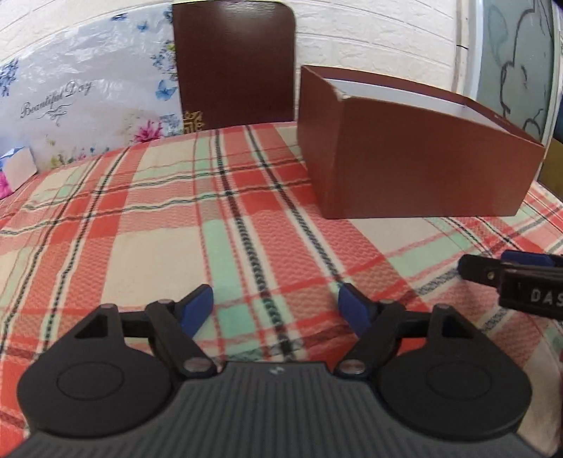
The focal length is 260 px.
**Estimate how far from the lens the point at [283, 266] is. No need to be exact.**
Maybe 18 centimeters.

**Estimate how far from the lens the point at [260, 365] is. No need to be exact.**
Maybe 6 centimeters.

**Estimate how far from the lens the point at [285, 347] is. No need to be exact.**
Maybe 13 centimeters.

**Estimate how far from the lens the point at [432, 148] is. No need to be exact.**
Maybe 18 centimeters.

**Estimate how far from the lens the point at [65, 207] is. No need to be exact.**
Maybe 24 centimeters.

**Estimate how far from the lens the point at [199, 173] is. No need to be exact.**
Maybe 30 centimeters.

